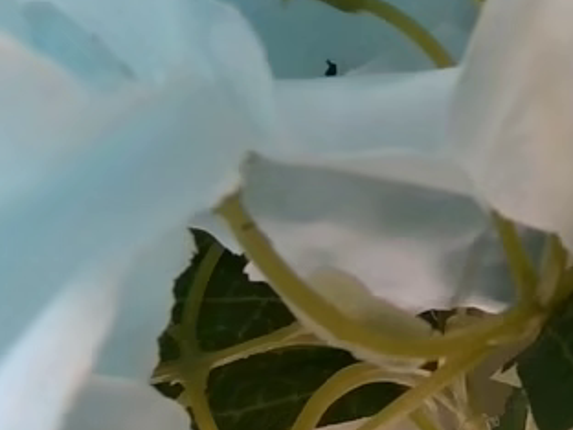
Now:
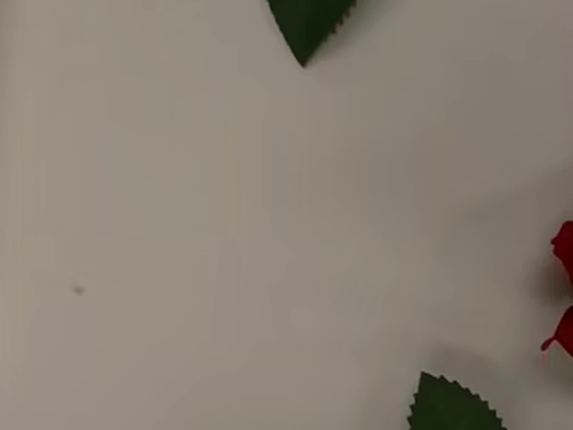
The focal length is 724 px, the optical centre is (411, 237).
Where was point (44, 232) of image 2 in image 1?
out of view
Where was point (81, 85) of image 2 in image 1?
out of view
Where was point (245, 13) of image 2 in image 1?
out of view
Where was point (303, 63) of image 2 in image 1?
out of view
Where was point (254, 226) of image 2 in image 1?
out of view
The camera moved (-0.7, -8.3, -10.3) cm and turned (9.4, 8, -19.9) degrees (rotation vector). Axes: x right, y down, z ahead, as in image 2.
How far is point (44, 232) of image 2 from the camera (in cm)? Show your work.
Same point in image 1: out of view, so can't triangulate
Depth by eye ≈ 19.3 cm
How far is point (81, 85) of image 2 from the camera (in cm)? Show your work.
Same point in image 1: out of view, so can't triangulate
Depth by eye ≈ 19.0 cm
